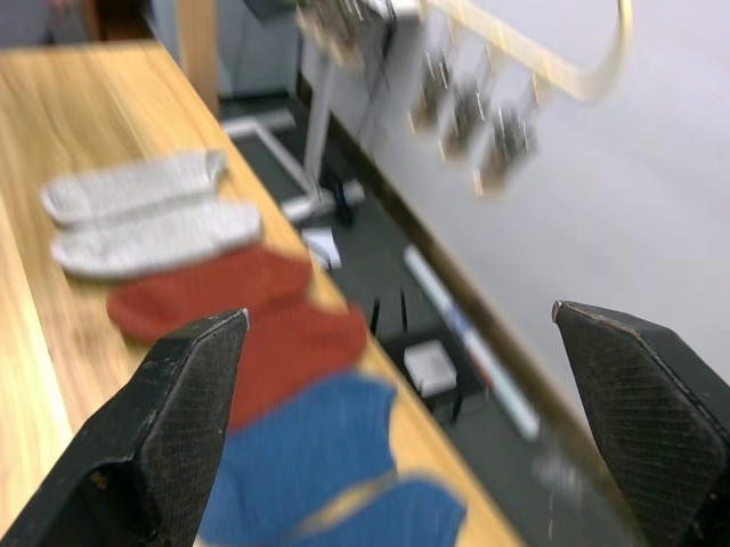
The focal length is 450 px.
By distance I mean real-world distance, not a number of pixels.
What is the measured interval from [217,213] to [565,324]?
39.9cm

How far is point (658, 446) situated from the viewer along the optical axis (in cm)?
6.9

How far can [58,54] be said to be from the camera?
0.570m

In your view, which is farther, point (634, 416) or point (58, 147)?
point (58, 147)

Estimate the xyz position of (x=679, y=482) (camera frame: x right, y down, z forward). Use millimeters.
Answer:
(46, 32, 65)

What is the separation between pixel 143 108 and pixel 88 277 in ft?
0.866

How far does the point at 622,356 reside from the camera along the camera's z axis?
0.078 meters

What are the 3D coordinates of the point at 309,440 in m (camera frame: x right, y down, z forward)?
(-0.042, 0.126, 0.327)

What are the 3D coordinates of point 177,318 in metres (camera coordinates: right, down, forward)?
(-0.153, 0.040, 0.358)

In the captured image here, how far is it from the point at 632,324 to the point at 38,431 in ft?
1.162

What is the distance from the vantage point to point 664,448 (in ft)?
0.222

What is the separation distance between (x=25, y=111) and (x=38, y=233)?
0.195 metres

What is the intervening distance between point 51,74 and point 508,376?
1117 mm

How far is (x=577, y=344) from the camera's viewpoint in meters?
0.095

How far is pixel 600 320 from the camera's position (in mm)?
86

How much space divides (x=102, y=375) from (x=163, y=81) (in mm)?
421

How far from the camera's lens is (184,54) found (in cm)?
58.7

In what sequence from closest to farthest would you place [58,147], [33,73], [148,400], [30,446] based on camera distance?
[148,400] → [30,446] → [58,147] → [33,73]

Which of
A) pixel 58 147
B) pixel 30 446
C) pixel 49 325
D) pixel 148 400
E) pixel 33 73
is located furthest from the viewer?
pixel 33 73

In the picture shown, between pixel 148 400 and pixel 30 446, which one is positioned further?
pixel 30 446

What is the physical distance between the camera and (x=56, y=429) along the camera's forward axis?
11.59 inches

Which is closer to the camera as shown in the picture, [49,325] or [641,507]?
[641,507]

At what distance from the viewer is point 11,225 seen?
39.1cm
